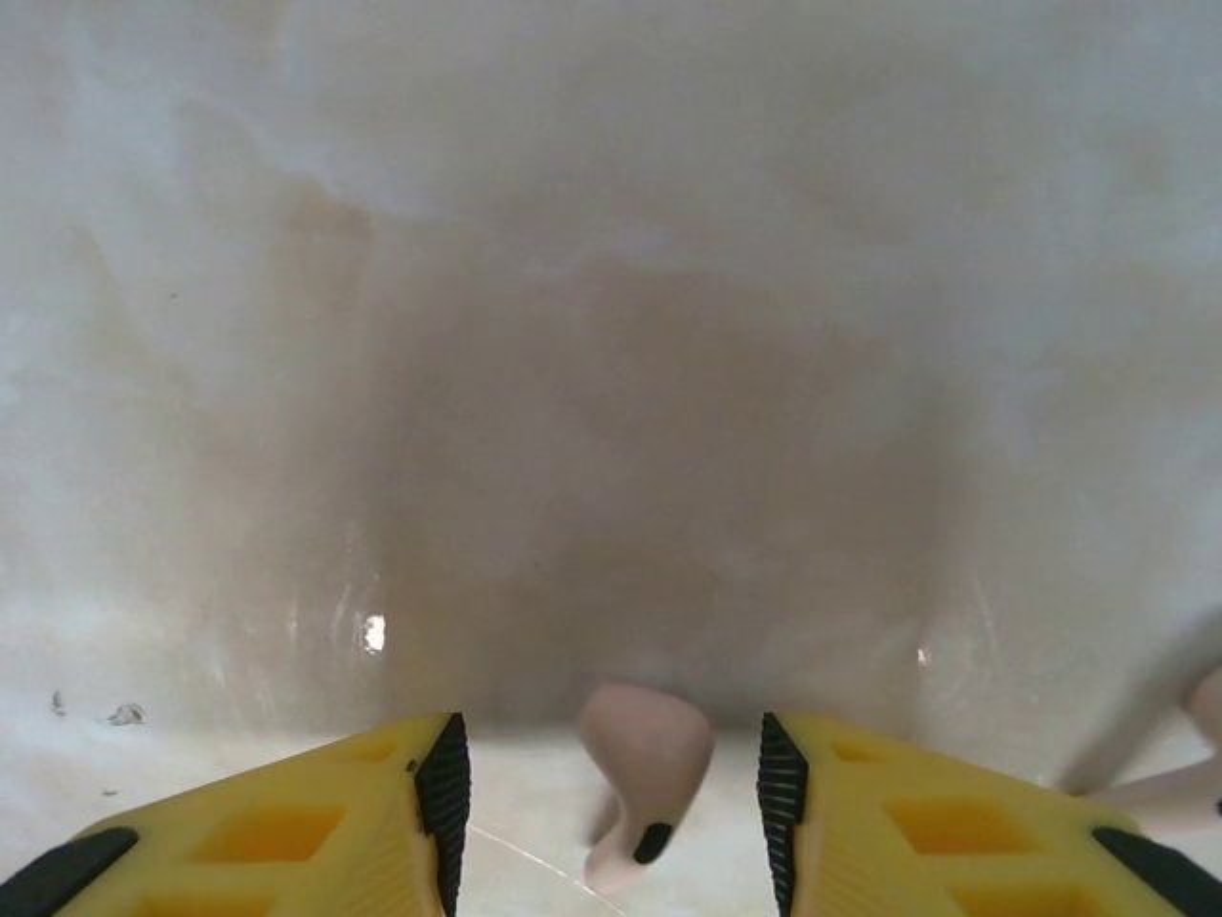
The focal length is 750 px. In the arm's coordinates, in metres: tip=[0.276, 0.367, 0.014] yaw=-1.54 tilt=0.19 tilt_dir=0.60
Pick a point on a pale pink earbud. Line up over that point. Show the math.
Pale pink earbud: at (646, 736)
Spot straight below the gripper: (618, 737)
Offset right in the image ≈ 0.003 m
Offset up in the image ≈ 0.000 m
Image right, in the arm's axes = (cos(yaw), sin(yaw)) = (cos(-1.54), sin(-1.54)) = (0.031, -1.000)
Image up, in the arm's axes = (-sin(yaw), cos(yaw)) = (1.000, 0.031)
Move = offset right × image right + offset up × image up = 0.003 × (0.031, -1.000) + 0.000 × (1.000, 0.031) = (0.000, -0.003) m
Goal = tip + move = (0.276, 0.367) + (0.000, -0.003) = (0.276, 0.364) m
Length of the move = √(0.000² + (-0.003)²) = 0.003 m
Lined up before the move (within 0.02 m)? 0.003 < 0.02, so yes
